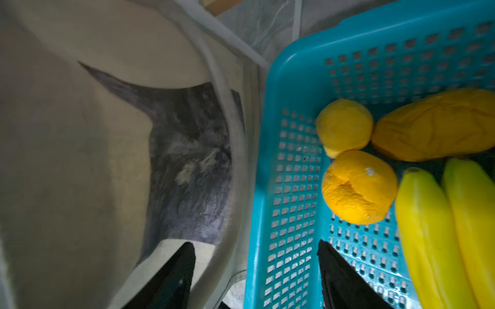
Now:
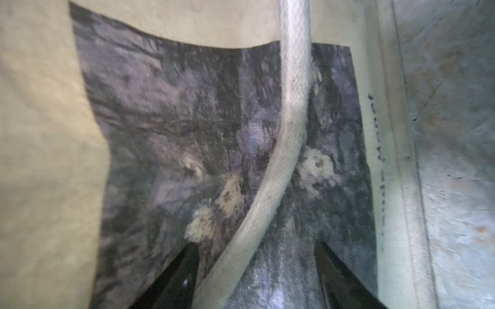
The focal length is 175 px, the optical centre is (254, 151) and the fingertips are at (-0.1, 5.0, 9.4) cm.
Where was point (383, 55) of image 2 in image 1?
[252, 96]
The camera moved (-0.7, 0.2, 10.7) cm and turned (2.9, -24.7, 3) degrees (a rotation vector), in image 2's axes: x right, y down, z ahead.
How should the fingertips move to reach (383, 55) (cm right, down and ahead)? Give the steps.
Same point in image 1: (252, 96)
Lens distortion: small
Without the rotation = (252, 96) rotated by (-2.9, 24.7, -3) degrees = (328, 99)
Shift in x = 328 − 383 = -55 px
Pixels from centre = 328 − 254 = 74 px
Depth = (focal length × move right − pixels from centre × move ahead) ÷ shift = (175 × (-0.7) − 74 × 10.7) ÷ (-55) = (-122.5 − 791.8) ÷ (-55) = -914.3 ÷ (-55) = 16.6 cm
Right of the camera ≈ 12.3 cm
Down from the camera ≈ -8.6 cm
From the fingertips = (right, down, depth) − fingertips = (12.3, -8.6, 16.6) − (-0.1, 5.0, 9.4) = (12.4, -13.6, 7.2) cm
Between the fingers? no
